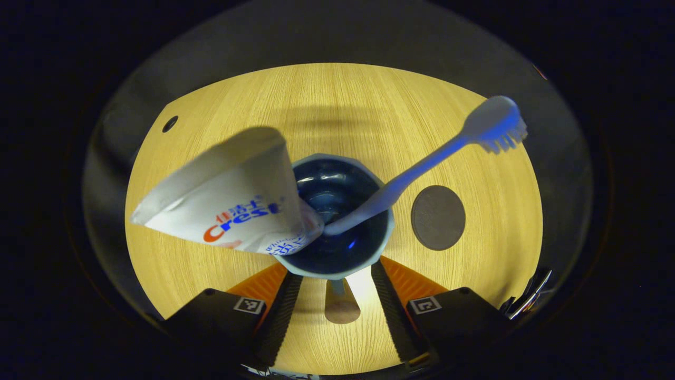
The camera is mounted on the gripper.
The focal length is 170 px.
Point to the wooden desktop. (338, 100)
